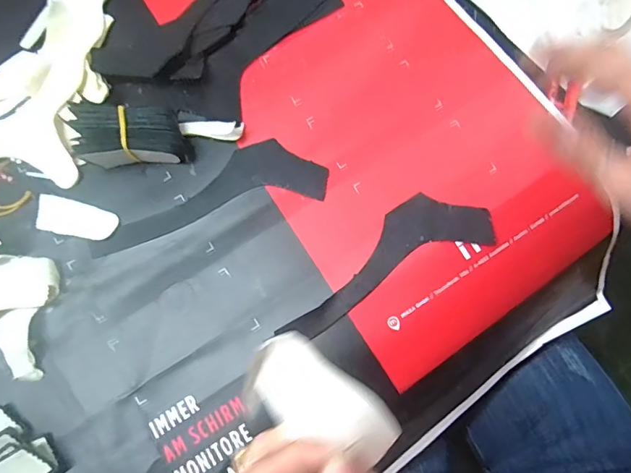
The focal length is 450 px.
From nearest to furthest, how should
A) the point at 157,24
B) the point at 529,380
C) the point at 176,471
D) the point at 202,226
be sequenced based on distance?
the point at 176,471, the point at 202,226, the point at 157,24, the point at 529,380

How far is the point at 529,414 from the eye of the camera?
440mm

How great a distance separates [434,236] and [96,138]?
0.870 feet

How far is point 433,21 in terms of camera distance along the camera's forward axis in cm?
38.1

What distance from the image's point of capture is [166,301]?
0.35 meters

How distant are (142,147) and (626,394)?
1146mm

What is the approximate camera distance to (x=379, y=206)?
344 millimetres

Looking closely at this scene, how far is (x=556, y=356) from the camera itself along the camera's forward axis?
17.87 inches

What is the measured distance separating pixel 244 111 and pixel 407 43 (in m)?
0.15

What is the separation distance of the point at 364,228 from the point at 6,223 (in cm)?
27.8

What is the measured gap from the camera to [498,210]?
0.33m

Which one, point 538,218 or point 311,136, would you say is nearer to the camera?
point 538,218

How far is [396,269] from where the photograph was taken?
32.7 cm

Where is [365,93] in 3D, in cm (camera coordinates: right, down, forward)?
(4.3, -12.2, 37.7)

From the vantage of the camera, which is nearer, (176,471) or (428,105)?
(176,471)

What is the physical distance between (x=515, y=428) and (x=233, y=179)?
0.37 metres

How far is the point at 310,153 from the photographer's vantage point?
36.6 centimetres

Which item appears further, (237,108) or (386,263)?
(237,108)

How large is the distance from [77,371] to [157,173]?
0.16 meters

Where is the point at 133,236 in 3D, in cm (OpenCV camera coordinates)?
(-14.0, 0.0, 36.0)

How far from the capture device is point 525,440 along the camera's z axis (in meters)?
0.43

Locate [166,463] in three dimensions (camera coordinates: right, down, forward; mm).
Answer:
(-102, 157, 319)

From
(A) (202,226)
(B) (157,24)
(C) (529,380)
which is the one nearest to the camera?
(A) (202,226)
